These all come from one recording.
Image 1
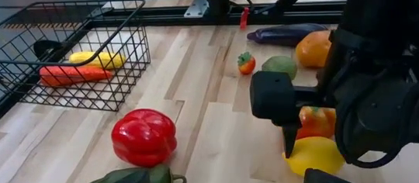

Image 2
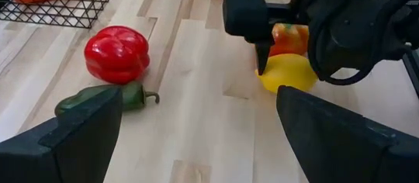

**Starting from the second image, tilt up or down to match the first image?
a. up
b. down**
a.

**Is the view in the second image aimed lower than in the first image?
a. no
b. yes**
b.

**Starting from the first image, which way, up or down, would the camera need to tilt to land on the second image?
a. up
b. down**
b.

